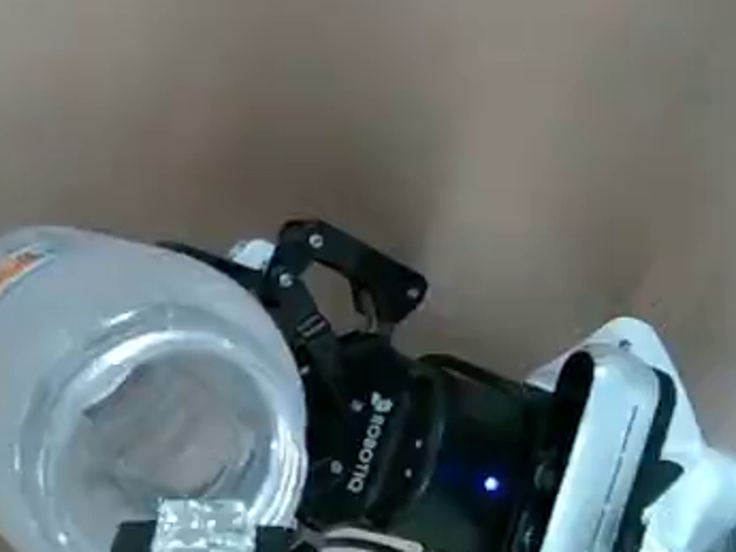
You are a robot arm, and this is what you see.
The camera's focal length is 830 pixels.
Prompt: closer one? the ice cube at pixel column 199, row 548 / the bottle at pixel column 126, row 427
Response: the ice cube

Prompt: Tell me the distance between the camera and the spot at pixel column 438, row 273. (Unit: cm) Roughly is fine. Say it as you would aloud.
Response: forty-eight centimetres

Prompt: Depth of the spot at pixel column 638, row 203 from the viewer? (Unit: cm) Roughly is fine. Say it as you would aloud.
Response: fifty-four centimetres

Prompt: The spot at pixel column 592, row 273 or the spot at pixel column 65, row 154: which one is farther away from the camera?
Response: the spot at pixel column 592, row 273

Prompt: Find the distance between the spot at pixel column 389, row 54 and the camera. (Unit: cm) Roughly is fine. Say it as you would aloud.
Response: forty-five centimetres

